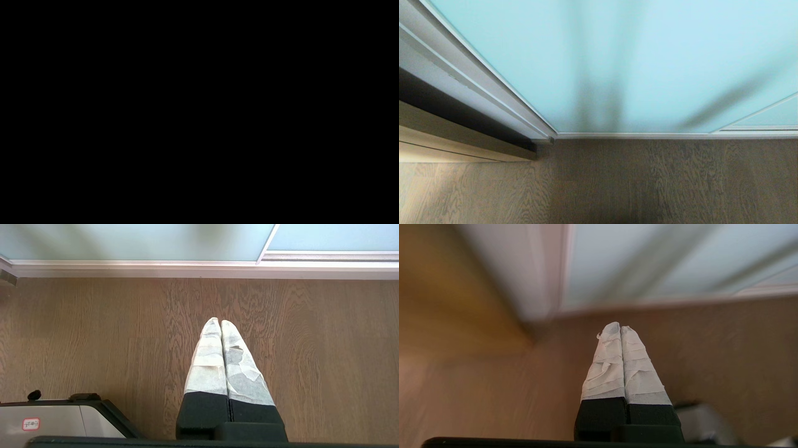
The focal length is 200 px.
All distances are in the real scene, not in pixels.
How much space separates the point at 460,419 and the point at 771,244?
3.772ft

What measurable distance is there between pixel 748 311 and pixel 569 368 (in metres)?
1.01

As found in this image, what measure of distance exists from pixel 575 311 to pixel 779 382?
1.14 meters

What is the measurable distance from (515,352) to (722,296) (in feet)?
3.19

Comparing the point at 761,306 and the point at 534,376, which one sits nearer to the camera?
the point at 534,376

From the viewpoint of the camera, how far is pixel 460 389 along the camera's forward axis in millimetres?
753

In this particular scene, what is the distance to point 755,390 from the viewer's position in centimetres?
103.1

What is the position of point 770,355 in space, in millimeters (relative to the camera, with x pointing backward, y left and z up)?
(-1086, -932, -92)

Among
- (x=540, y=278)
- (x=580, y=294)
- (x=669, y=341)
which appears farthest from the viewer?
(x=669, y=341)

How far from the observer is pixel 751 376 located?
1.04m

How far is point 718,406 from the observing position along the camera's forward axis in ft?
3.19

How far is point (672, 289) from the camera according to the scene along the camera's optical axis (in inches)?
30.81

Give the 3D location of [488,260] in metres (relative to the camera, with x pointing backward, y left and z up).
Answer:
(-0.423, 0.231, 0.165)

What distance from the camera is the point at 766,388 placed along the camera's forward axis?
3.433ft

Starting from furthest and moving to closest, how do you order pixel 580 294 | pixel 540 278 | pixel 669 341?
pixel 669 341 → pixel 580 294 → pixel 540 278

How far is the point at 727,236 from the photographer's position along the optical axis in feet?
1.60

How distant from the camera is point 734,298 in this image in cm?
101.7

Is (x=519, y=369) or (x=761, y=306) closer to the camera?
(x=519, y=369)

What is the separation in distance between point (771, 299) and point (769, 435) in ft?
2.41

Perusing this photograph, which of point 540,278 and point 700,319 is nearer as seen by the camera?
point 540,278

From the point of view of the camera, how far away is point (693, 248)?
51.8cm

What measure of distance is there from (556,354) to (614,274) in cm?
42.8

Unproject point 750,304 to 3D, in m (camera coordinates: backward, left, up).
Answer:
(-1.108, -0.839, 0.191)
